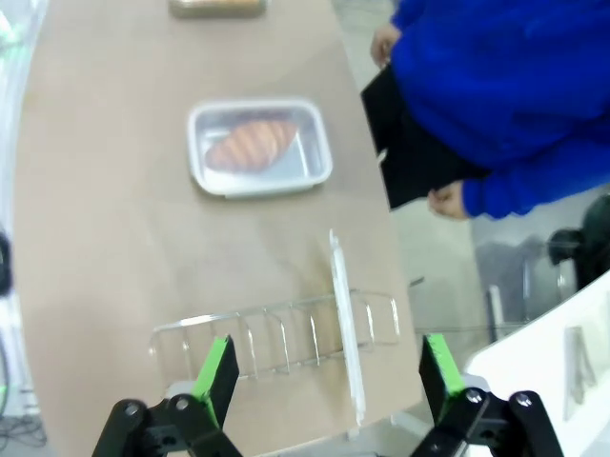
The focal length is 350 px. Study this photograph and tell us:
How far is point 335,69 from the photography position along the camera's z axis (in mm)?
589

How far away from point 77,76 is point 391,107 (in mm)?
627

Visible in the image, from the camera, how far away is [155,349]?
41.4 centimetres

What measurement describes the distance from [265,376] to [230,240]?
0.646ft

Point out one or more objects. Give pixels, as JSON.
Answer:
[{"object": "wire rack", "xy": [276, 343]}, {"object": "lidded tin", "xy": [218, 7]}]

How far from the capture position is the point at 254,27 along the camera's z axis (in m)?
0.56

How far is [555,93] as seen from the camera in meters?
0.35

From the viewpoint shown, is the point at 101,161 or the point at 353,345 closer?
the point at 353,345

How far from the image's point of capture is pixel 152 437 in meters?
0.08

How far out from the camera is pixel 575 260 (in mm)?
1503

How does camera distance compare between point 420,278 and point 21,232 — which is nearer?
point 21,232

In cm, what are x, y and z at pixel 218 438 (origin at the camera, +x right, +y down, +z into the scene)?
(-2.3, 5.4, 8.0)

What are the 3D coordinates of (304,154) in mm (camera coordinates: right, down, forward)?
(0, -125, 521)

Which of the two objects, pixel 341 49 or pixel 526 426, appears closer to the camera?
pixel 526 426

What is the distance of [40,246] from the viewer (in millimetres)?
385

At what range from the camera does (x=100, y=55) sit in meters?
0.46

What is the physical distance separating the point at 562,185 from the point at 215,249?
1.820 ft

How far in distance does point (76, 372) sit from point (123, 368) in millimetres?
71
